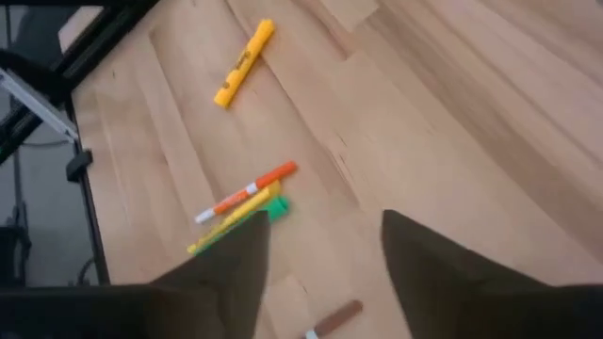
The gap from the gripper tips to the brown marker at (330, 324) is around 0.191 meters.
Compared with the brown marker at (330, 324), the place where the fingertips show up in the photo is higher.
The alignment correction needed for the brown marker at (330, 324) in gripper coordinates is 0.016 meters right and 0.160 meters down.
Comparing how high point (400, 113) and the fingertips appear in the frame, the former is higher.
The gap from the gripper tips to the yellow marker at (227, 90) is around 0.299 meters.
